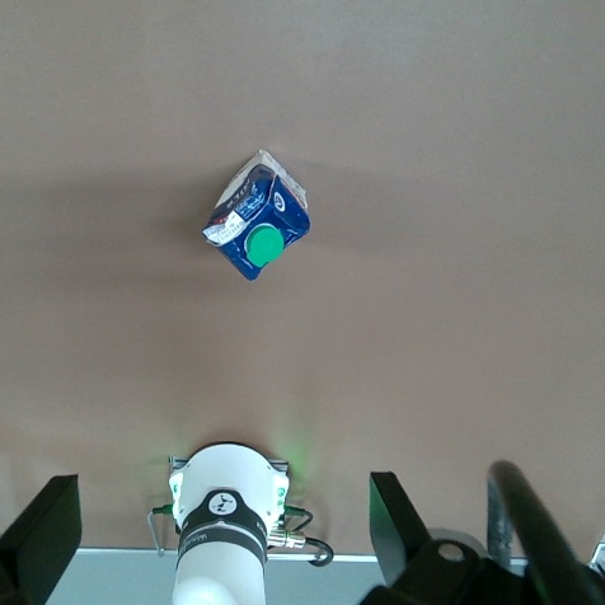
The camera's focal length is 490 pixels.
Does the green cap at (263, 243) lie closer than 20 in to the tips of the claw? Yes
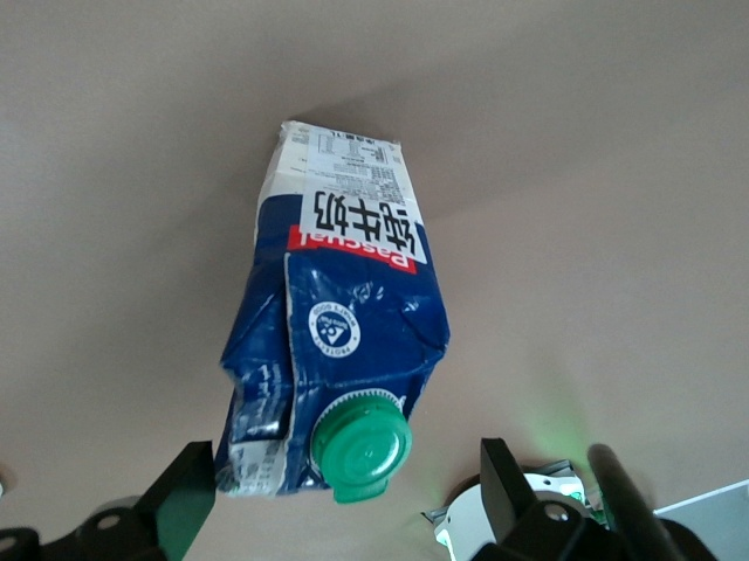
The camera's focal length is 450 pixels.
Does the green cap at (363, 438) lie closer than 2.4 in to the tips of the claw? Yes
